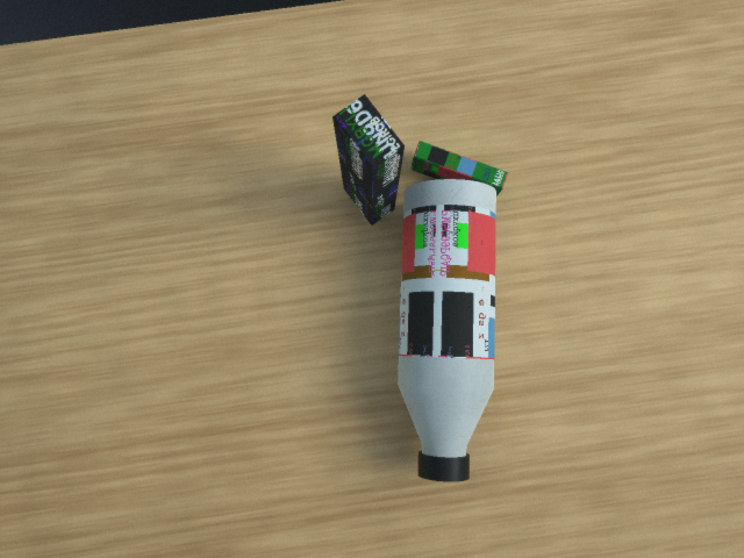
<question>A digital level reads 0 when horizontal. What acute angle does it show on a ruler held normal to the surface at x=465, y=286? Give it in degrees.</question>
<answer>76</answer>
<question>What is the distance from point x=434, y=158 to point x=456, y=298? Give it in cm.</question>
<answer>10</answer>
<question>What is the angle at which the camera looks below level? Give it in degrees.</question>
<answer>83</answer>
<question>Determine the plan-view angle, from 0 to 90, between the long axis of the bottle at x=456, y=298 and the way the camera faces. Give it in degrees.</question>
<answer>1</answer>
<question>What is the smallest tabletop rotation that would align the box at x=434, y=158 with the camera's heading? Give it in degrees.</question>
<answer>71</answer>
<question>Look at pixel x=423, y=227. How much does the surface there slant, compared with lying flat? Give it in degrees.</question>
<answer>38</answer>
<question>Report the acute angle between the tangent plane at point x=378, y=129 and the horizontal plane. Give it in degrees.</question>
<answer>0</answer>
